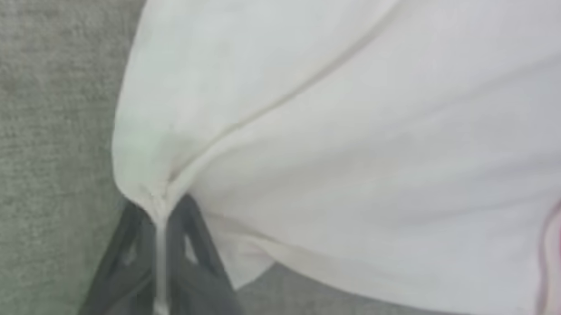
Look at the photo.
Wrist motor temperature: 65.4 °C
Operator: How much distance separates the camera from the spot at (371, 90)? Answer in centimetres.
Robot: 9.5
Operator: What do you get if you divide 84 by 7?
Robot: 84 divided by 7 is 12.
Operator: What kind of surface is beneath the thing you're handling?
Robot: It is a grey surface with a woven, fabric-like texture.
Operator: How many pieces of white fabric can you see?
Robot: I can see one piece of white fabric.
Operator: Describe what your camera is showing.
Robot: A dark gripper at the bottom left is pinching a piece of creased white cloth that lies over a grey surface, with a reddish edge just visible at the right.
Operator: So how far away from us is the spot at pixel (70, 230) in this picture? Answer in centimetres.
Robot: 8.2
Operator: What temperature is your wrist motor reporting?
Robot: My wrist motor is reporting 65.4 °C.
